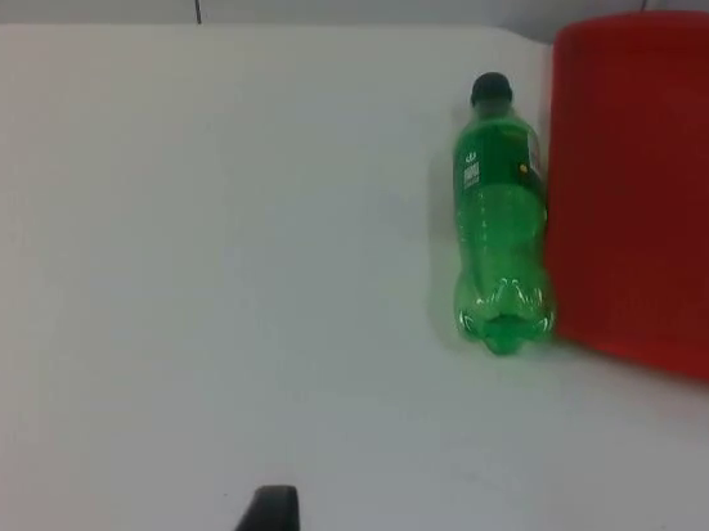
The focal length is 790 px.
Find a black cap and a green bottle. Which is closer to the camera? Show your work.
Black cap: pixel (492, 84), depth: about 60.6 cm
Green bottle: pixel (503, 298), depth: about 47.0 cm
Comparison: 47.0 < 60.6
Answer: green bottle
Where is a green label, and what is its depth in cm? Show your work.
Location: (498, 153)
Endpoints: (456, 159), (538, 161)
Size in the image = sqrt((538 - 456)^2 + (161 - 159)^2) = 82 px
Real size: about 5.5 cm
Distance from the camera = focal length * real size / size in the image = 790 * 5.5 / 82 = 53.0 cm
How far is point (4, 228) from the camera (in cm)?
55.8
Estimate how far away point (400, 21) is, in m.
0.711
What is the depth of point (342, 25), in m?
0.712
